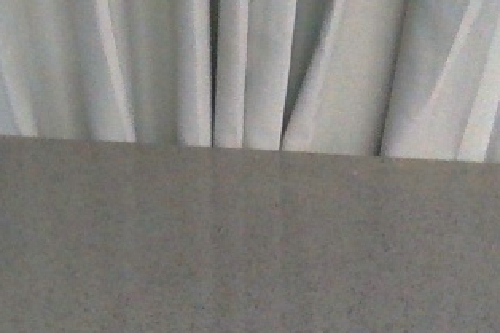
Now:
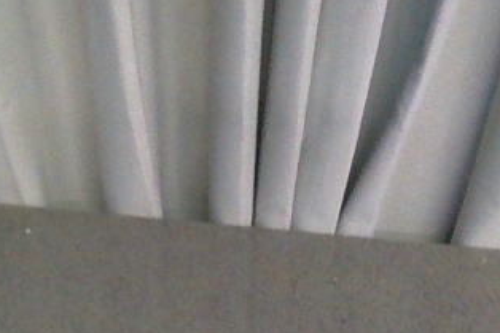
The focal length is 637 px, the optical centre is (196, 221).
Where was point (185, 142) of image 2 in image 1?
[154, 76]
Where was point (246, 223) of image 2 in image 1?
[205, 144]
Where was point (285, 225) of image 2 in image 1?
[238, 144]
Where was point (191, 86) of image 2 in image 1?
[156, 26]
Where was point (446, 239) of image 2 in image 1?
[376, 153]
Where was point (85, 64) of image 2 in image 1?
[68, 8]
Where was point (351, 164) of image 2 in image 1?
[288, 87]
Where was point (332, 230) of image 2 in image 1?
[276, 146]
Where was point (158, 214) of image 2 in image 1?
[132, 139]
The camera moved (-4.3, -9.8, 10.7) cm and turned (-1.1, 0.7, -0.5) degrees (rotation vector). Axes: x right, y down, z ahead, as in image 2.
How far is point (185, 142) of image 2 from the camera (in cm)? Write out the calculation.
Same point in image 1: (154, 76)
Lens distortion: small
With the camera's turn undone = (154, 76) rotated by (1.1, -0.7, 0.5) degrees = (147, 63)
Disparity in y = 63 − 142 = -79 px
Pixels from centre = 63 − 221 = -158 px
Depth = (focal length × move down − pixels from centre × move ahead) / disparity = (637 × (-9.8) − (-158) × 10.7) / (-79) = (-6242.6 − (-1690.6)) / (-79) = -4552 / (-79) = 57.6 cm
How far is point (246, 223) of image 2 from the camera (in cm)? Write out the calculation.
Same point in image 1: (205, 144)
Lens distortion: small
With the camera's turn undone = (205, 144) rotated by (1.1, -0.7, 0.5) degrees = (198, 132)
Disparity in y = 132 − 223 = -91 px
Pixels from centre = 132 − 221 = -89 px
Depth = (focal length × move down − pixels from centre × move ahead) / disparity = (637 × (-9.8) − (-89) × 10.7) / (-91) = (-6242.6 − (-952.3)) / (-91) = -5290.3 / (-91) = 58.1 cm
